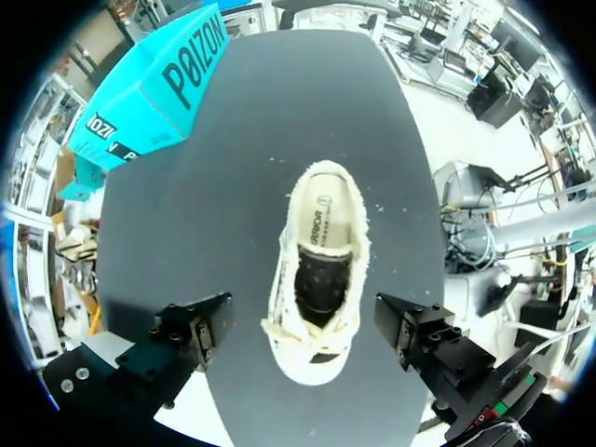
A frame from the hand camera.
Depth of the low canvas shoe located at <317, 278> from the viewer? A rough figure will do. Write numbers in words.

One hundred seventy-three millimetres.

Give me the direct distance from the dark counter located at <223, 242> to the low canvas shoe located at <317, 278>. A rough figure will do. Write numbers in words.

One hundred forty-five millimetres.

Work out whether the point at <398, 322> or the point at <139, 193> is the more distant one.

The point at <139, 193>.

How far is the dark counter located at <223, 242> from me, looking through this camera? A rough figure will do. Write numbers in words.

Two hundred fifty millimetres.

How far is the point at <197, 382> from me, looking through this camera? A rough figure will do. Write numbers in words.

One hundred ninety-five millimetres.

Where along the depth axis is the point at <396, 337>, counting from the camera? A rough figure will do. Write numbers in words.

Seventy millimetres.

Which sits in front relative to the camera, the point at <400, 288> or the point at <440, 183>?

The point at <400, 288>.

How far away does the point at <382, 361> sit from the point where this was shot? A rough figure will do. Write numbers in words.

Two hundred eighteen millimetres.

